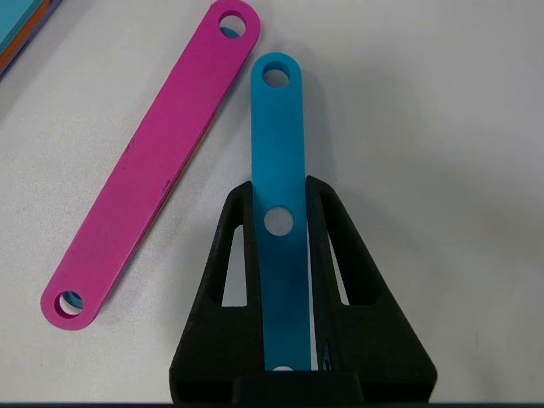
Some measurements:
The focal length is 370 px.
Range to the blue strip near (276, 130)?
Approximately 5.0in
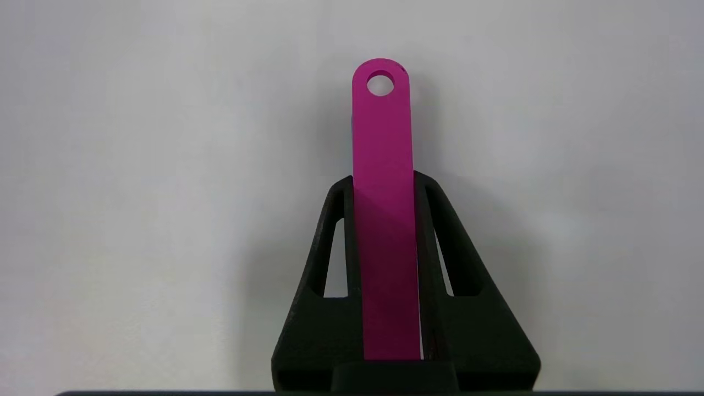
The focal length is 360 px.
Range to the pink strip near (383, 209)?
Approximately 4.7in
